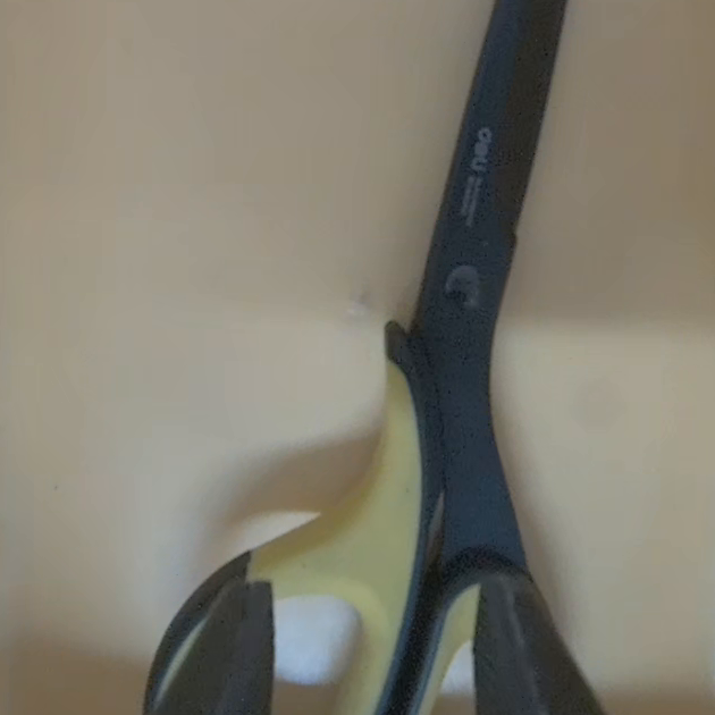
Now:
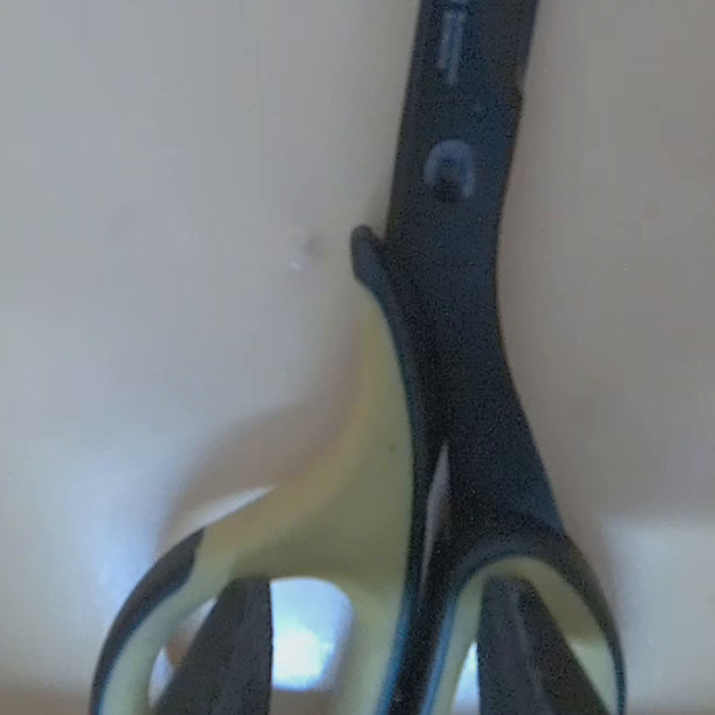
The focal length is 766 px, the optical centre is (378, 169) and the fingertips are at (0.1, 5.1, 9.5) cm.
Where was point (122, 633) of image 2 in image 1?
[183, 624]
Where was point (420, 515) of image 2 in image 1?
[422, 548]
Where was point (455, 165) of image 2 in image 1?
[466, 283]
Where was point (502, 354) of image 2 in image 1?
[491, 427]
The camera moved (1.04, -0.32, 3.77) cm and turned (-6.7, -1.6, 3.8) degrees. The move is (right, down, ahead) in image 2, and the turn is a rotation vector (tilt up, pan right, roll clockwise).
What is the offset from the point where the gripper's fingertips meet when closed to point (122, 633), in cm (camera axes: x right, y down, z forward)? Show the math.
Match in image 1: (183, 624)
Lens distortion: small
With the camera's turn undone = (183, 624) rotated by (6.7, 1.6, -3.8) degrees = (242, 518)
Shift in x = 242 - 122 = 120 px
Pixels from centre = 242 - 378 = -136 px
Depth = (focal length * move right - pixels from centre * move ahead) / shift = (766 * 1.04 - (-136) * 3.77) / 120 = (796.64 - (-512.72)) / 120 = 1309.36 / 120 = 10.9 cm
Right of the camera ~ -3.6 cm
Down from the camera ~ 6.2 cm
From the fingertips = (right, down, depth) - fingertips = (-3.6, 6.2, 10.9) - (0.1, 5.1, 9.5) = (-3.7, 1.1, 1.4) cm
Is that point where the fingertips would close? maybe
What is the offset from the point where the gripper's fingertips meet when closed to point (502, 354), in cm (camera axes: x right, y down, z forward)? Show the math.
Match in image 1: (491, 427)
Lens distortion: small, but non-square pixels can throw off triangulation
Depth ~ 9.6 cm
Right of the camera = (x - centre x) * depth / focal length = (502 - 378) * 9.6 / 766 = 1.6 cm
Down from the camera = (y - centre y) * depth / focal length = (354 - 169) * 9.6 / 766 = 2.3 cm
From the fingertips = (right, down, depth) - fingertips = (1.6, 2.3, 9.6) - (0.1, 5.1, 9.5) = (1.5, -2.8, 0.1) cm
Is that point where the fingertips would close? no
